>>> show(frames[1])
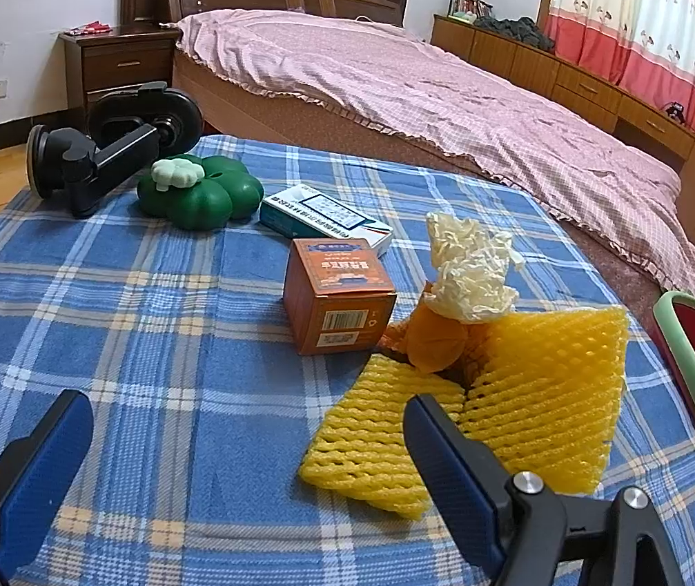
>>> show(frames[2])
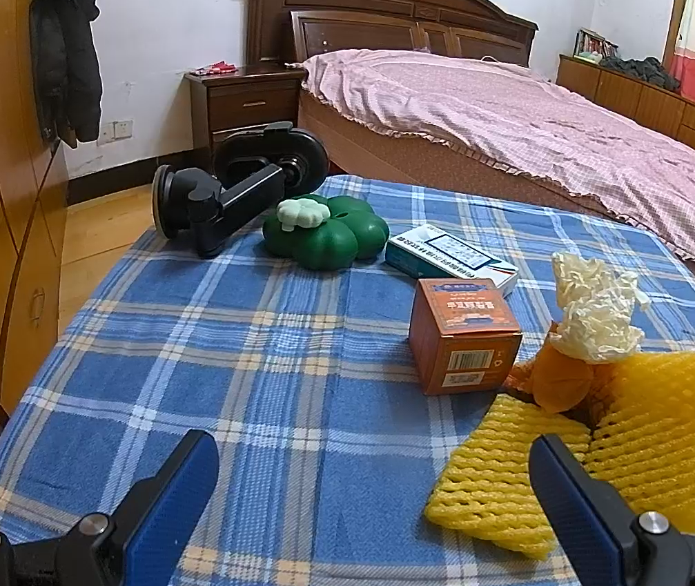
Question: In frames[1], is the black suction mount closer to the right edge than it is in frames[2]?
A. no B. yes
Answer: A.

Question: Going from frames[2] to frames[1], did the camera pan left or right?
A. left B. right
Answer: B.

